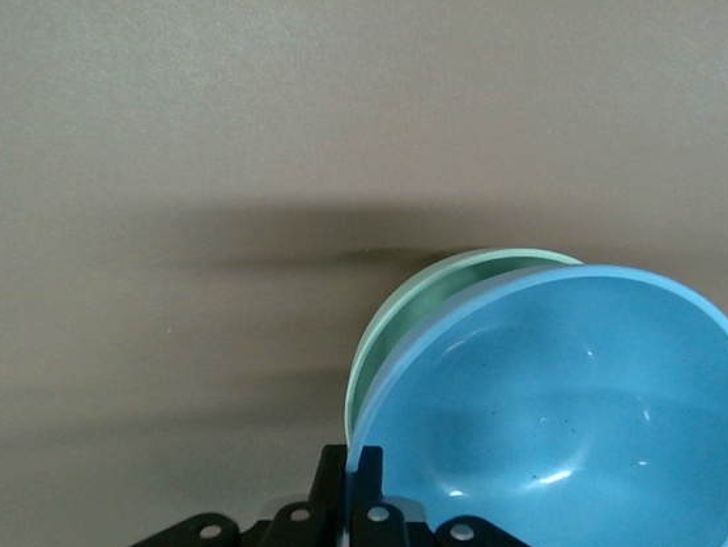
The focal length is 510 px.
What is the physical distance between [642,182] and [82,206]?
264 mm

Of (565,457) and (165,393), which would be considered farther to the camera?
(165,393)

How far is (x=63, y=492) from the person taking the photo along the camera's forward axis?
0.813 ft

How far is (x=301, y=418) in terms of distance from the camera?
0.258 meters

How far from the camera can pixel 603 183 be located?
9.89 inches

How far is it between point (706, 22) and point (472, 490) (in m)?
0.242

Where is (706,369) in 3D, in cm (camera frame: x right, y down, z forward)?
(10.4, 2.9, 14.8)

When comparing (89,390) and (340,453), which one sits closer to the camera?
(340,453)

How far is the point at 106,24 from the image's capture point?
20.0cm

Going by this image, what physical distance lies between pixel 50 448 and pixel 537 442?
0.723 ft

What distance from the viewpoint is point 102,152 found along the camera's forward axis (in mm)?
211

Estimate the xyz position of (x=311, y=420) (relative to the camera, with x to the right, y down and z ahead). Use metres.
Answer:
(-0.027, 0.076, 0.259)

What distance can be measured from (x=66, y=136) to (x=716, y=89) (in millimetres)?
302

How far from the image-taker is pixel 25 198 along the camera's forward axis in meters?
0.211

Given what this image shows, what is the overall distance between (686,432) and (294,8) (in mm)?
214

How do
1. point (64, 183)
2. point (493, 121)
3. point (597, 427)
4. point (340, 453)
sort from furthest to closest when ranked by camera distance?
1. point (493, 121)
2. point (64, 183)
3. point (597, 427)
4. point (340, 453)

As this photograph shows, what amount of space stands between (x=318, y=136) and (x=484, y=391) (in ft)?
0.419

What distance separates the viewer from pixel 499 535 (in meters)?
0.106

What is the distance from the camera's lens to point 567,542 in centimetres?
17.3

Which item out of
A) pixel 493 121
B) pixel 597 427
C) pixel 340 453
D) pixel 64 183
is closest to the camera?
pixel 340 453

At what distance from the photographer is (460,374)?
174 mm

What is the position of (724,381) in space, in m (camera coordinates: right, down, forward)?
(0.108, 0.032, 0.145)
